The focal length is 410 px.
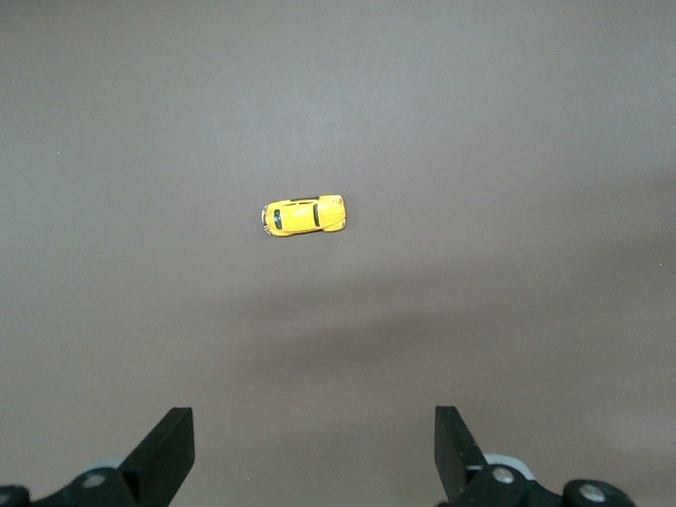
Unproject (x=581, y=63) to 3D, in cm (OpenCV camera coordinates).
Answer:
(31.4, -25.4, 53.0)

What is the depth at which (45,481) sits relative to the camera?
0.614 m

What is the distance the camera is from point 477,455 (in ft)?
0.378

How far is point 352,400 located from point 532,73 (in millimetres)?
515

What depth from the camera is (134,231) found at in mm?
556

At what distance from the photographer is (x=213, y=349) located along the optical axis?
1.924 ft

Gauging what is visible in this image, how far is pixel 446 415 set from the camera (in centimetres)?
14.1

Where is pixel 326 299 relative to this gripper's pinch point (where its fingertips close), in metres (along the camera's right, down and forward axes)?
(-0.010, -0.004, 0.414)

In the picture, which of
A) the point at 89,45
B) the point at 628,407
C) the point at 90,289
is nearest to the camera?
the point at 89,45

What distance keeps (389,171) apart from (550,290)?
288 mm

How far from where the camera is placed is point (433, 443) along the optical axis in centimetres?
61.7

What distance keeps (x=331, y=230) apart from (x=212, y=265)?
0.172 meters

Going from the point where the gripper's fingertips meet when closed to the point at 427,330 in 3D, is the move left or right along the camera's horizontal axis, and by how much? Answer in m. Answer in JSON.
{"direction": "right", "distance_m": 0.134}

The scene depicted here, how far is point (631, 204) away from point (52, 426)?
2.925ft

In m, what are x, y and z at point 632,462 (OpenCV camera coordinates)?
(0.449, 0.315, 0.626)

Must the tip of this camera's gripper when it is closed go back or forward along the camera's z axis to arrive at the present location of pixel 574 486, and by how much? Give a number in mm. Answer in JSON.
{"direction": "back", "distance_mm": 66}

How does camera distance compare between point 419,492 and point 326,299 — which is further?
point 419,492

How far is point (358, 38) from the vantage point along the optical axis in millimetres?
520

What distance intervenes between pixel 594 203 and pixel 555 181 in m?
0.065

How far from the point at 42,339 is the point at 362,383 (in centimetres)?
46.3

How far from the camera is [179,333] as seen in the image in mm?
581

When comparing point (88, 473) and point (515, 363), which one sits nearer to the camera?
point (88, 473)

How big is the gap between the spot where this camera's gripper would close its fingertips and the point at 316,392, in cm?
45.7

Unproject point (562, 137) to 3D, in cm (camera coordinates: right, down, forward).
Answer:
(29.7, -16.2, 54.5)

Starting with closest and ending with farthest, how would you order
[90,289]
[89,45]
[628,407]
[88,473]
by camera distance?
1. [88,473]
2. [89,45]
3. [90,289]
4. [628,407]

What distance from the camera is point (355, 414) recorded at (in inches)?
23.91
